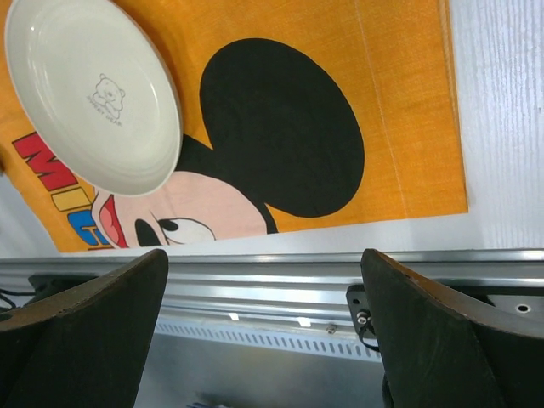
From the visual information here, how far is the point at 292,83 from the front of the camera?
0.257m

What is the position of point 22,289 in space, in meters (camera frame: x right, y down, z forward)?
(-0.516, 0.171, 0.681)

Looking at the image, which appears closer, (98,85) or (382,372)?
(98,85)

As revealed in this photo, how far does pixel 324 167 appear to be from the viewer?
28.4cm

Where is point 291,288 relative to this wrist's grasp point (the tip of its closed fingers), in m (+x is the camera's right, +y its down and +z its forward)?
(0.026, 0.074, 0.234)

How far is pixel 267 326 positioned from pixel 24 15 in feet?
1.353

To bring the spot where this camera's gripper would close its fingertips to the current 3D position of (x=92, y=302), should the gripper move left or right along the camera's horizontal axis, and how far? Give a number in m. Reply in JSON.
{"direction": "left", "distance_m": 0.043}

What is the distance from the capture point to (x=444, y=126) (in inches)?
9.21

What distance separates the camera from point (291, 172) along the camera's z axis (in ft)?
0.980

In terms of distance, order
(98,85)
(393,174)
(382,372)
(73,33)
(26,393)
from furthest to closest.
(382,372), (98,85), (73,33), (393,174), (26,393)

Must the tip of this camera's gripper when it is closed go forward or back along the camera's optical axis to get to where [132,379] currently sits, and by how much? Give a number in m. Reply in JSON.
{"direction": "back", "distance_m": 0.039}

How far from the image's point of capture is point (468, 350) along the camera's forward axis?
70mm

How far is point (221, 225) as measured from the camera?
368 millimetres

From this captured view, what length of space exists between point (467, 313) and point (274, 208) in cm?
25.4

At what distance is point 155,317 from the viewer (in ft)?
0.441

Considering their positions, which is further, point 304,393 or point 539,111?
point 304,393

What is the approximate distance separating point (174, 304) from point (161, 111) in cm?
30.0

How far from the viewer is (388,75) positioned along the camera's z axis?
230 mm

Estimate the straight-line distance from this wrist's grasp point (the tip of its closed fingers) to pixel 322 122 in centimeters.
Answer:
15.1

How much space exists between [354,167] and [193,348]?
0.419 m

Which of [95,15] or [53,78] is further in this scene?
[53,78]

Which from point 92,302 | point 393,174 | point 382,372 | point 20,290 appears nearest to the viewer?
point 92,302

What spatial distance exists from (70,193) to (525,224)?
0.504m

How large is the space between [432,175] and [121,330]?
0.237 meters

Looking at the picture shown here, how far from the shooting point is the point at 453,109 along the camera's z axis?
22.6 centimetres

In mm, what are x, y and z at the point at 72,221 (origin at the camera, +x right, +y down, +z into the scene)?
(-287, 21, 475)

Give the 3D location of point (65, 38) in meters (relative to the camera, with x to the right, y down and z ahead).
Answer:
(-0.191, -0.156, 0.305)
